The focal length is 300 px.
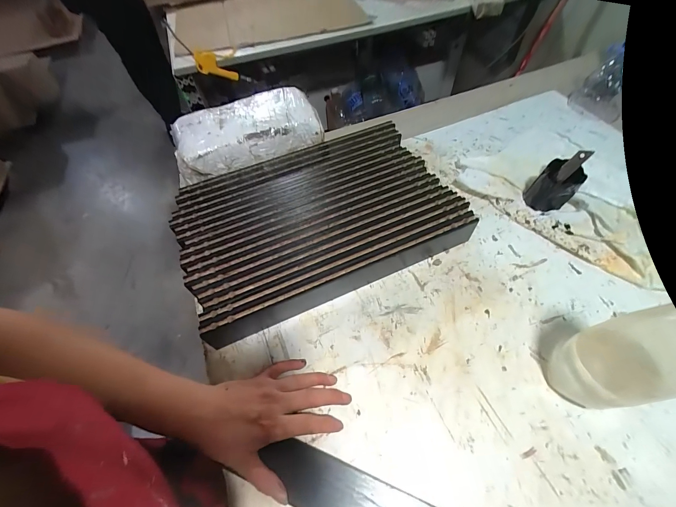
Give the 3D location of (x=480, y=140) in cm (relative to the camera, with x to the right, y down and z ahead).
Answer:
(27.8, -22.1, 57.9)

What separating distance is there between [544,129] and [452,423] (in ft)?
1.888

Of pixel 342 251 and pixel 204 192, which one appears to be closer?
pixel 342 251

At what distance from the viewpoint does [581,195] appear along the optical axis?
1.487ft

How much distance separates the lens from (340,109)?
4.810 feet

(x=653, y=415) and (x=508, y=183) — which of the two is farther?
(x=508, y=183)

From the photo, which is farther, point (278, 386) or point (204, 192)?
point (204, 192)

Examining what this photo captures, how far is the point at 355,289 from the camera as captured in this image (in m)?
0.419

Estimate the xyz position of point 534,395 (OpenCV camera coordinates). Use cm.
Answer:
(22.4, 16.2, 33.8)

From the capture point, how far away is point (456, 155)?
1.854 ft

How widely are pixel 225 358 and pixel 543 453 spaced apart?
1.219 ft

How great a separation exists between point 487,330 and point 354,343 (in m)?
0.172

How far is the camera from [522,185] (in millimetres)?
510

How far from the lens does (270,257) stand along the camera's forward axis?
15.77 inches

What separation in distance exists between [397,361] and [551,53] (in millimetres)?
1404

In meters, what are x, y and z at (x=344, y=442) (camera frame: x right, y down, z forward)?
(0.007, 0.204, 0.320)

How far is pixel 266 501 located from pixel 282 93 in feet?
1.960

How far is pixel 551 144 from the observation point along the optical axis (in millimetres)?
556

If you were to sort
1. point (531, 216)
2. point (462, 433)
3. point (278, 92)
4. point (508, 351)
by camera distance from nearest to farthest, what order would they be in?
point (462, 433), point (508, 351), point (531, 216), point (278, 92)

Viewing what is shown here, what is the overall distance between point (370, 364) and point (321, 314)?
0.091 m

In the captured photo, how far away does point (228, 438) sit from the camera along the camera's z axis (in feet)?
0.938

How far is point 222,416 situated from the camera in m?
0.291

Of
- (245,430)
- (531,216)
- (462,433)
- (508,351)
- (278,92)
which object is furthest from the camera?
(278,92)
